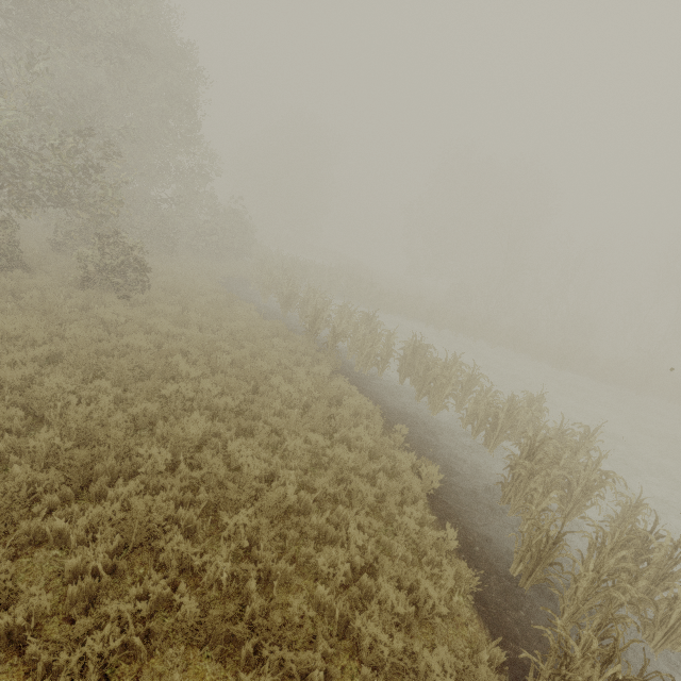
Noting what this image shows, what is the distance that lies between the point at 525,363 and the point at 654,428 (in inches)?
289

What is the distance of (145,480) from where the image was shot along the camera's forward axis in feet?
18.2

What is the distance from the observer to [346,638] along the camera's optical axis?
4.36m

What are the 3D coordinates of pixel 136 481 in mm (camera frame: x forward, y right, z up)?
(5230, -3130, -2166)

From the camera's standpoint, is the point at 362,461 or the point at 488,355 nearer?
the point at 362,461

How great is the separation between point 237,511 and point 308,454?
1901mm

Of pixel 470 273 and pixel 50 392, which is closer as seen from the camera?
pixel 50 392

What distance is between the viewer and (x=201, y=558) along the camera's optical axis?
4.79 meters

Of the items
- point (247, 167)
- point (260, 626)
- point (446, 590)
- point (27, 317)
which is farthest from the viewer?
point (247, 167)

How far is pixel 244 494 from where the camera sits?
5527 mm

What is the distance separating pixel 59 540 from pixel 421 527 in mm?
5698

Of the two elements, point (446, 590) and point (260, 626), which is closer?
point (260, 626)

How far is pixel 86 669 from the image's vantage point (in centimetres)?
326

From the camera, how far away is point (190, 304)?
1296 centimetres

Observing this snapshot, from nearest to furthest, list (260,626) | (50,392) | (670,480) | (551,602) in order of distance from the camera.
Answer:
(260,626) < (551,602) < (50,392) < (670,480)

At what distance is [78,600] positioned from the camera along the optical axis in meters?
3.86

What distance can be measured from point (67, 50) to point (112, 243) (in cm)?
870

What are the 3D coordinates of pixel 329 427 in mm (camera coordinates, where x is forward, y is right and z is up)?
(8469, -278, -2157)

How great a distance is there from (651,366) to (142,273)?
34.1 m

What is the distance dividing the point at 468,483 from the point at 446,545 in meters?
2.80
